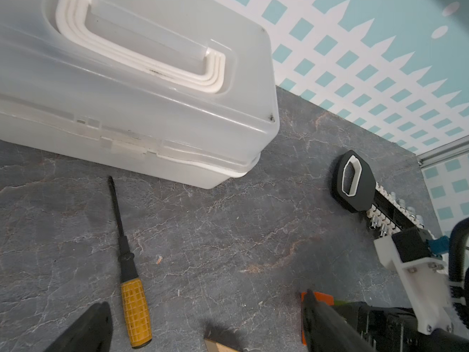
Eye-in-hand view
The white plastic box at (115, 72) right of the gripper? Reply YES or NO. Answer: NO
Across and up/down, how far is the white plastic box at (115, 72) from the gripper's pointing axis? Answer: In the gripper's own frame, pointing the fingers straight at the white plastic box at (115, 72) calls for a shift of 6.2 centimetres to the left and 7.9 centimetres up.
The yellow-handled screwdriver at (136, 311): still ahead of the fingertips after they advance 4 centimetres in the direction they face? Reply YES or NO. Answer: YES
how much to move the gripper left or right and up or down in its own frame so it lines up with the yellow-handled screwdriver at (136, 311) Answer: Shift 6.3 centimetres to the left and 10.8 centimetres down.
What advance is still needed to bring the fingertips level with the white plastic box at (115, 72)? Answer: It's 11.7 centimetres.
